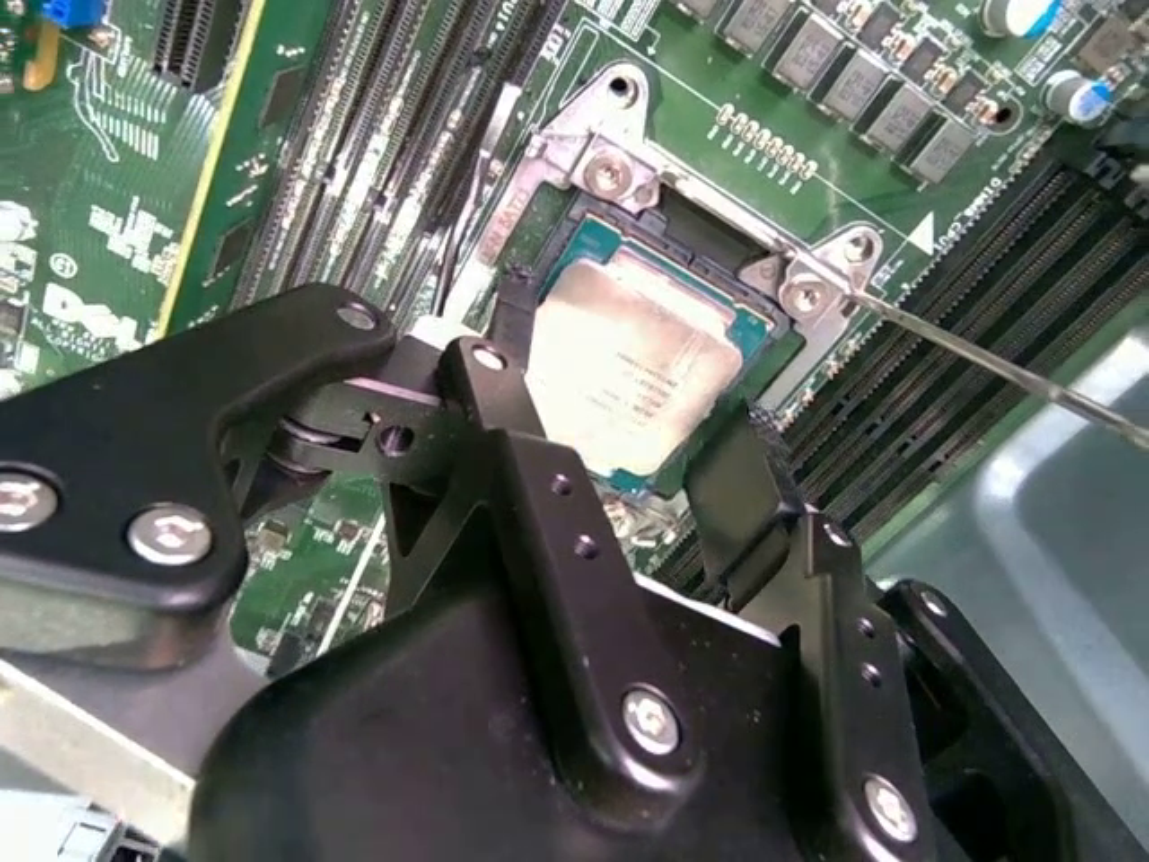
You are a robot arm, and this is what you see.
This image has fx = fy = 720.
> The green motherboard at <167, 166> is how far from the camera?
0.136 meters
